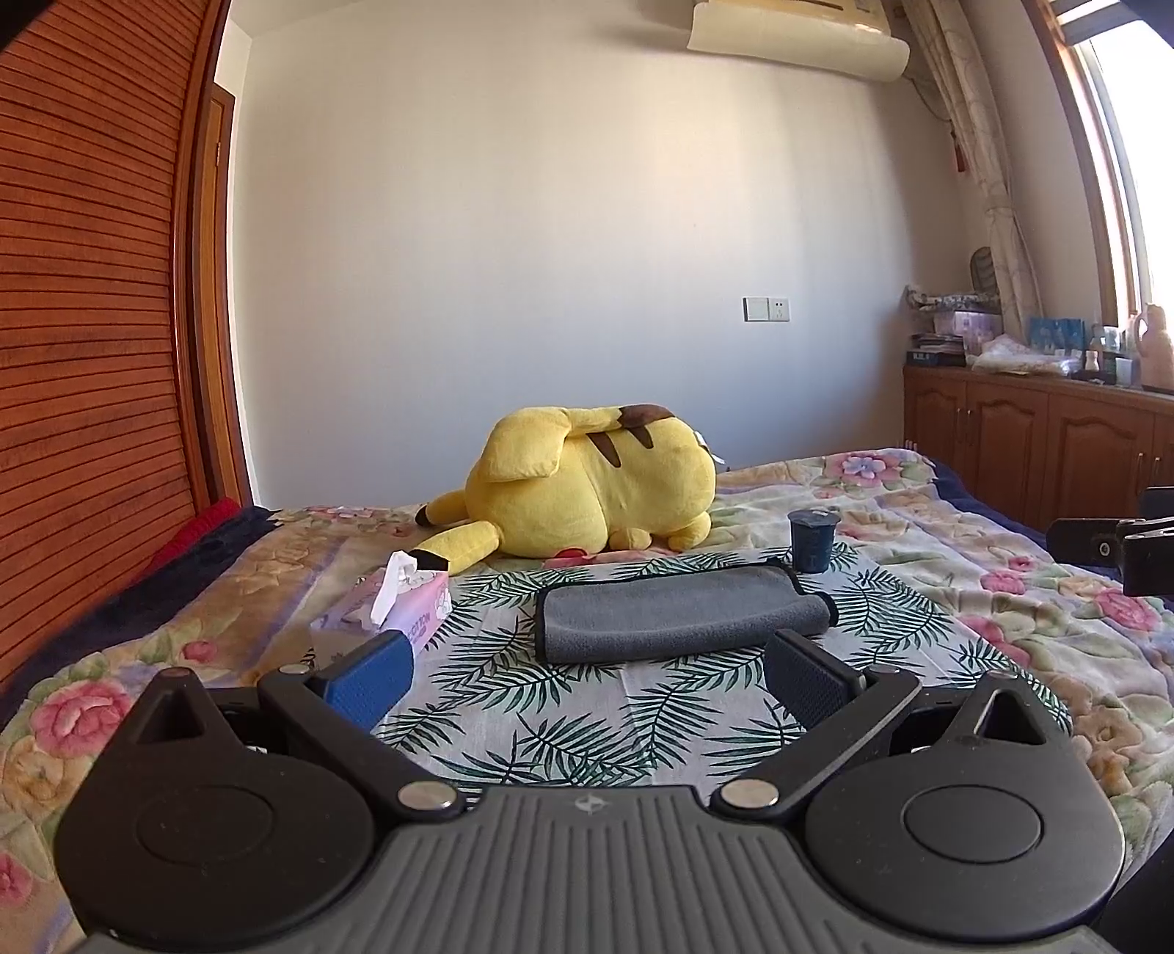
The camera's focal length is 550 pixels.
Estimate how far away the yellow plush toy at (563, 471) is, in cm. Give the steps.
Real size ≈ 21.3 cm
Endpoints: (557, 408), (571, 547)
Apparent size = √((571 - 557)² + (547 - 408)²) = 140 px
Depth = focal length · real size / apparent size = 550 · 21.3 / 140 = 83.7 cm
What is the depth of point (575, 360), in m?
1.78
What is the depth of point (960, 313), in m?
1.50
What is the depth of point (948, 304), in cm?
153.4
